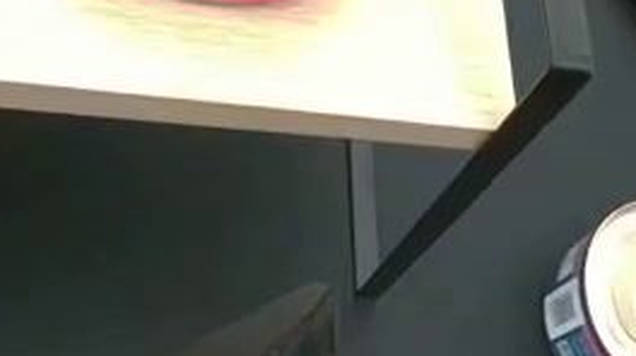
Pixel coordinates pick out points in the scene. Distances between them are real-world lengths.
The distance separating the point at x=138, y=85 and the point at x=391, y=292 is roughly 0.177 metres.
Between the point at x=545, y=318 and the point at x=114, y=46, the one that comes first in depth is the point at x=114, y=46.
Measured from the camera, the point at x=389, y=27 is 0.191 metres away.
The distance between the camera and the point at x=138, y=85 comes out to 0.170 metres.
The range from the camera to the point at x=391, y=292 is 0.320 metres.
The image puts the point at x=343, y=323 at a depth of 0.312 metres.
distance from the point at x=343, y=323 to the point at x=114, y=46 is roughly 0.171 metres
